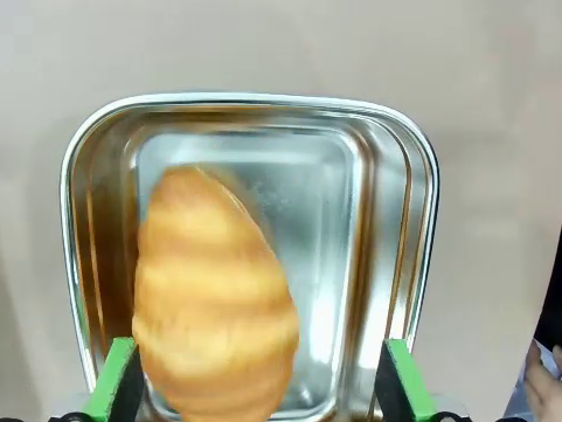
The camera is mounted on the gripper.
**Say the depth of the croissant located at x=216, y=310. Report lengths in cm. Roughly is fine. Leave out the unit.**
14

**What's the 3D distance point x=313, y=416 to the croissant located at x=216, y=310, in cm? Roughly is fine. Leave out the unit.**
12

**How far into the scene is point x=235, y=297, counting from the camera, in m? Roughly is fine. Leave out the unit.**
0.14

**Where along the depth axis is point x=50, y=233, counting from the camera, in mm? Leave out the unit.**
180

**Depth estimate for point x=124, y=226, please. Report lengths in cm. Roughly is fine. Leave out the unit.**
17

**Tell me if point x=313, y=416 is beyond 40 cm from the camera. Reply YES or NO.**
NO

